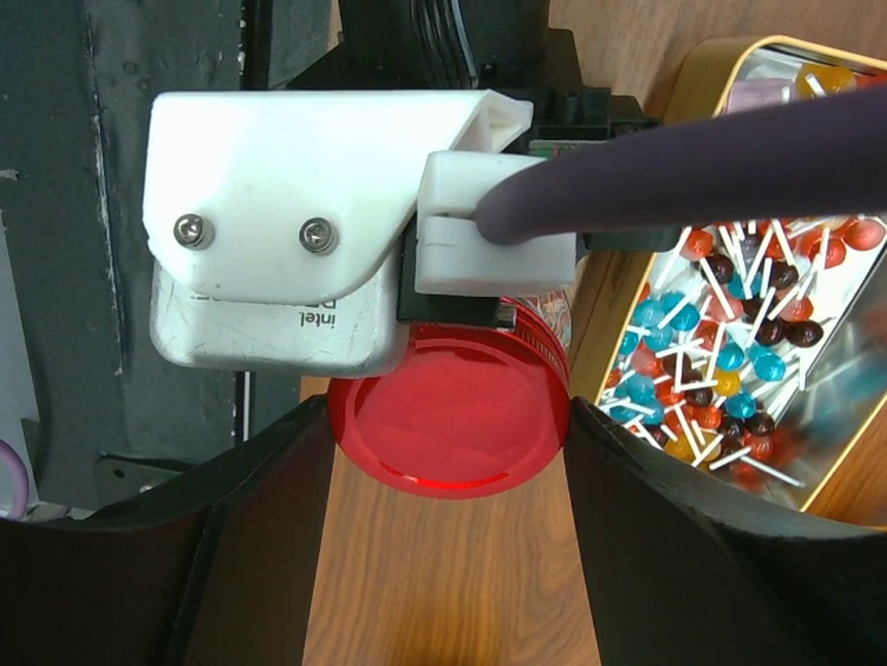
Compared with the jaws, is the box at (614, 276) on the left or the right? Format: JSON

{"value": "right"}

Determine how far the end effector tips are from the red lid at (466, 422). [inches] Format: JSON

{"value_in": 0.4}

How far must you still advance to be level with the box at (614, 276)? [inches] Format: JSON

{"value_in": 3.8}

